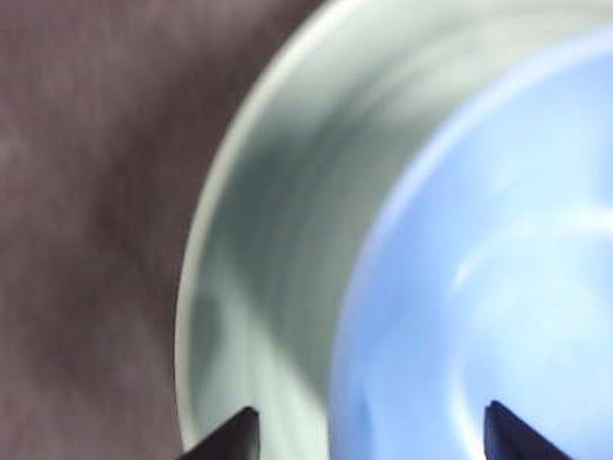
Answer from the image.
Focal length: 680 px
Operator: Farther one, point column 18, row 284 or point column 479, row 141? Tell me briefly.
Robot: point column 18, row 284
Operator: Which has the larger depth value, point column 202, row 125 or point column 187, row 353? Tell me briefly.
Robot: Point column 202, row 125, it's more distant.
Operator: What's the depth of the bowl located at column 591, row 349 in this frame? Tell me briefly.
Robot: Somewhere near 0.167 m.
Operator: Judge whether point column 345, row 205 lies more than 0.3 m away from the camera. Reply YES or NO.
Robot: NO
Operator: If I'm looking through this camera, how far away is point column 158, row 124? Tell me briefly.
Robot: Estimated at 0.168 m.
